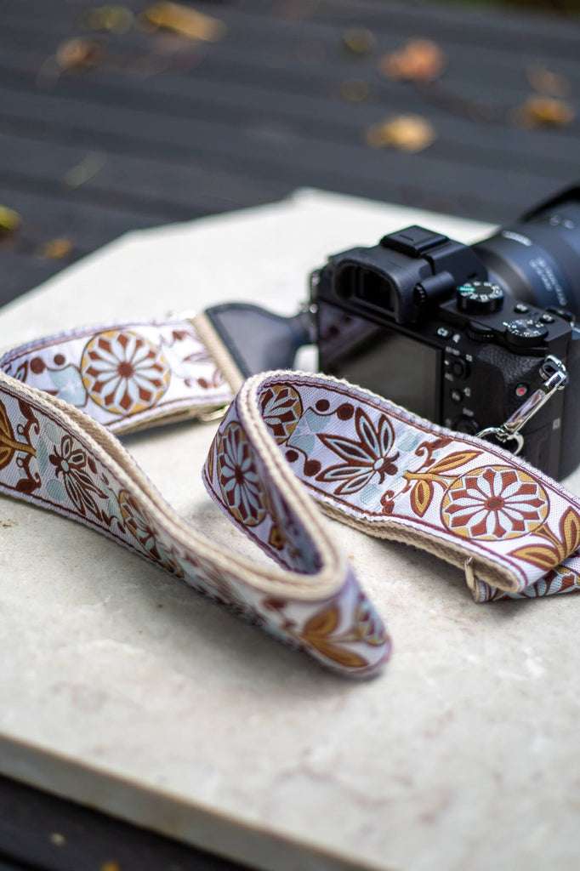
the fallen leaf at (401, 133) to the camera strap buckle at (531, 404) dist (meters): 0.441
farther one between the fallen leaf at (401, 133) and the camera strap buckle at (531, 404): fallen leaf
